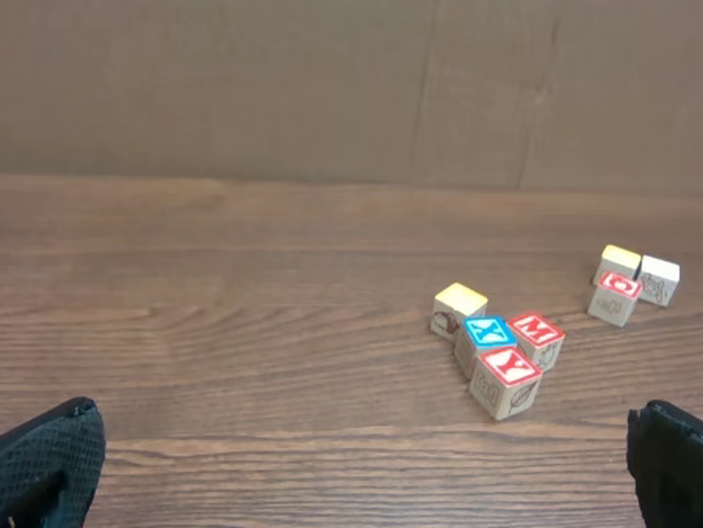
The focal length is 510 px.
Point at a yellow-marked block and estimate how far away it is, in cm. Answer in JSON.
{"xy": [461, 303], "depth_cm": 37.1}
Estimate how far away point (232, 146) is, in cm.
59.4
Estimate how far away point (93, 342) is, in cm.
34.3
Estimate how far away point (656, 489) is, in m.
0.086
